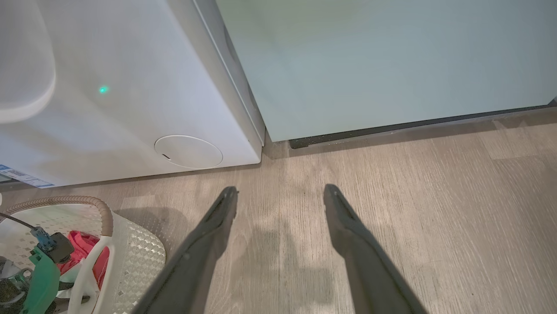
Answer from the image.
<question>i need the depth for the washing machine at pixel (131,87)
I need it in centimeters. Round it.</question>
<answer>Roughly 23 centimeters from the viewpoint.</answer>
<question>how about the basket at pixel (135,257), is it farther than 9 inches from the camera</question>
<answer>Yep</answer>
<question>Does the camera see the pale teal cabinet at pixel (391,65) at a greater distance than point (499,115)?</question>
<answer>Nope</answer>
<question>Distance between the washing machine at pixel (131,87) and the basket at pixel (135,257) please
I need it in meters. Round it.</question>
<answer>The distance is about 0.24 meters.</answer>
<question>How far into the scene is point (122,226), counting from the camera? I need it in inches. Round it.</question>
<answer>The camera is 12 inches from point (122,226).</answer>
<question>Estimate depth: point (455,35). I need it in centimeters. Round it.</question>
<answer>About 19 centimeters from the camera.</answer>
